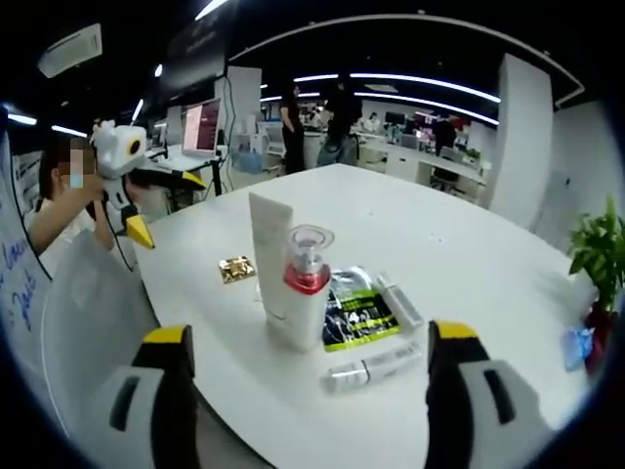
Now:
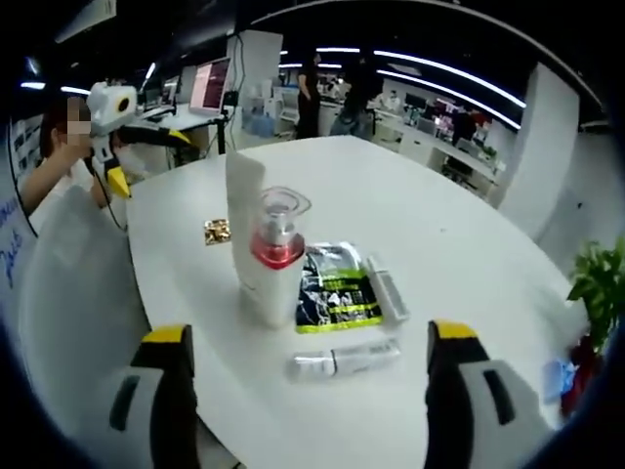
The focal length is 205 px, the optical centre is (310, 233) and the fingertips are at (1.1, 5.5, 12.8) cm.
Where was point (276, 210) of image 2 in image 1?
[306, 244]
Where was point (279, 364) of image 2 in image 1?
[314, 382]
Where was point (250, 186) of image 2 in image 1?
[280, 225]
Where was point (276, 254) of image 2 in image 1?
[308, 282]
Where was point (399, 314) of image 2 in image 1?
[414, 320]
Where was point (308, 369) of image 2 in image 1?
[343, 381]
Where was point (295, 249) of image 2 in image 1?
[323, 276]
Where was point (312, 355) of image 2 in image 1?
[346, 368]
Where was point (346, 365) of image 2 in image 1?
[377, 371]
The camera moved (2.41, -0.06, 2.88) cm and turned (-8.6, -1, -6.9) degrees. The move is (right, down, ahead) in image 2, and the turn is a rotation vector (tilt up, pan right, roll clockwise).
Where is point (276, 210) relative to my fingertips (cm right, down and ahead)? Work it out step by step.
In image 1: (306, 244)
Lens distortion: small
Without the rotation = (306, 244) rotated by (8.6, 1, 6.9) degrees = (310, 213)
Shift in x = 310 - 276 = 34 px
Pixels from centre = 310 - 310 = 0 px
Depth = (focal length * move right - pixels from centre * move ahead) / shift = (205 * 2.41 - 0 * 2.88) / 34 = (494.05 - 0) / 34 = 494.05 / 34 = 14.5 cm
Right of the camera = (x - centre x) * depth / focal length = (276 - 310) * 14.5 / 205 = -2.4 cm
Down from the camera = (y - centre y) * depth / focal length = (210 - 233) * 14.5 / 205 = -1.6 cm
From the fingertips = (right, down, depth) - fingertips = (-2.4, -1.6, 14.5) - (1.1, 5.5, 12.8) = (-3.5, -7.1, 1.7) cm
Between the fingers? no
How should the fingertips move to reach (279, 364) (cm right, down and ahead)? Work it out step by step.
In image 1: (314, 382)
Lens distortion: too large to triangulate
Depth by eye ~ 19.3 cm
Right of the camera ~ -3.4 cm
Down from the camera ~ 14.6 cm
From the fingertips = (right, down, depth) - fingertips = (-3.4, 14.6, 19.3) - (1.1, 5.5, 12.8) = (-4.5, 9.1, 6.5) cm
Between the fingers? no
